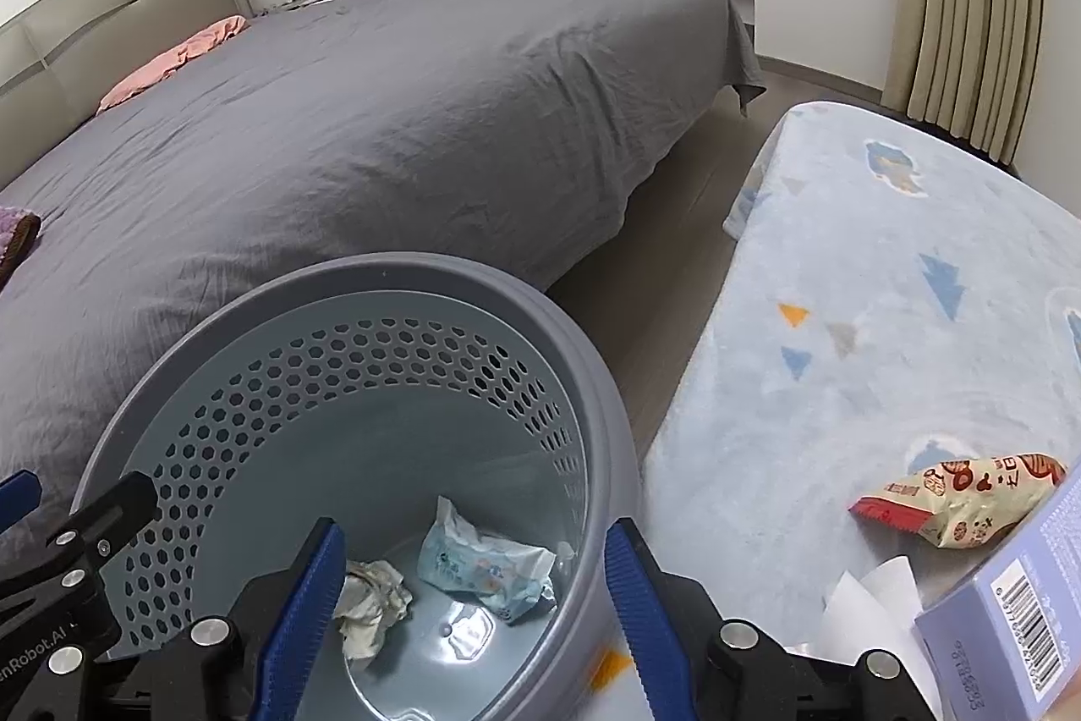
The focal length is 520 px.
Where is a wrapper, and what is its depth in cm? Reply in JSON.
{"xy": [485, 570], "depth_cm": 38.2}
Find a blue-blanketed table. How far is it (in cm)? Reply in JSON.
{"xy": [895, 274], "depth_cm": 20.8}
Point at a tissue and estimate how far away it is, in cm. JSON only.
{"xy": [376, 608], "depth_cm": 36.9}
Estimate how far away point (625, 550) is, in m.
0.10
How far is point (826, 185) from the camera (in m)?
0.26
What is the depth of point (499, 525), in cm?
40.9
